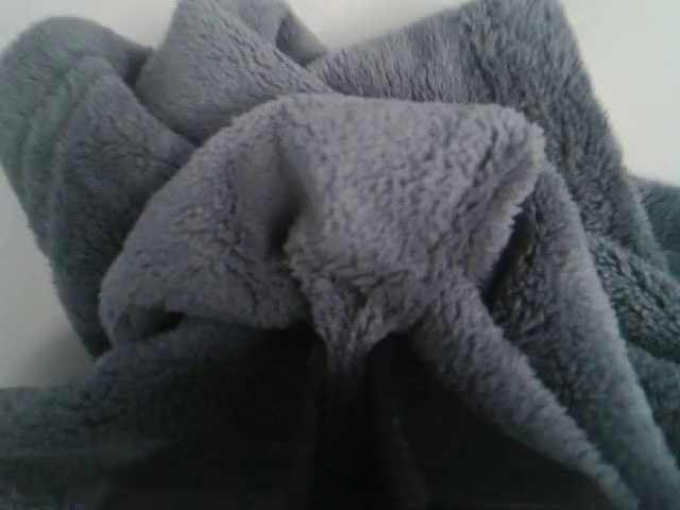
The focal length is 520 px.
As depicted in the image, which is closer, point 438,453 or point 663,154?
point 438,453

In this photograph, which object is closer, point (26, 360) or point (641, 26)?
point (641, 26)

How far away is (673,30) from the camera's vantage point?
0.485 feet

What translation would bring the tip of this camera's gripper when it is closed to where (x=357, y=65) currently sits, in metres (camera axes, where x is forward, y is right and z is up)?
(0.026, 0.003, 0.081)

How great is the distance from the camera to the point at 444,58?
0.477 ft

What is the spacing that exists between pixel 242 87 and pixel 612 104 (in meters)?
0.103

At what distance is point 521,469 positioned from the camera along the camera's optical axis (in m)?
0.058

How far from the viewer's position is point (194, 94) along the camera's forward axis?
0.135m

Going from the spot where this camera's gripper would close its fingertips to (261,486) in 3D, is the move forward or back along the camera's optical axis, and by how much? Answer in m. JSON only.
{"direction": "back", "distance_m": 0.068}

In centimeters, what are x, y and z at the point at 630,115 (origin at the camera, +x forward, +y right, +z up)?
(14.8, 8.1, 3.3)

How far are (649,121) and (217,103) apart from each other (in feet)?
0.387

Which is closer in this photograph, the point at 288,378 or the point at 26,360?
the point at 288,378

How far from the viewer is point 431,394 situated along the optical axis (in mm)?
81

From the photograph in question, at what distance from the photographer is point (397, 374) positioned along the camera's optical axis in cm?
8.8

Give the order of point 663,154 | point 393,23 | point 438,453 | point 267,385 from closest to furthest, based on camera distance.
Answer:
point 438,453, point 267,385, point 663,154, point 393,23

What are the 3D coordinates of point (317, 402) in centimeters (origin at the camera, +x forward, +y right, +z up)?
(7.9, -0.3, -2.5)

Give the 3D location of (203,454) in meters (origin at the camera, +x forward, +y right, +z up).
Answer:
(0.061, -0.016, -0.026)

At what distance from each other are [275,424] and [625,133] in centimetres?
12.9

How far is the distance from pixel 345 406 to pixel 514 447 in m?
0.038

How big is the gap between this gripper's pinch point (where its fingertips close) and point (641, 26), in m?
0.128

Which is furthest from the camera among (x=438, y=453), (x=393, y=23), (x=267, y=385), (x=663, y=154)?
(x=393, y=23)

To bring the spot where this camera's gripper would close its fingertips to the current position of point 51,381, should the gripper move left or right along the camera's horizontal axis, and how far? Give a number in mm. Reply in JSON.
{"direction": "left", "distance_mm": 99}

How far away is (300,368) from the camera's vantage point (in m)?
0.089

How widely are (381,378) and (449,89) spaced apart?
8.9 cm

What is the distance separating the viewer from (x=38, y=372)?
7.09 inches

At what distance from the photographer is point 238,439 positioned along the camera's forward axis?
0.217 ft
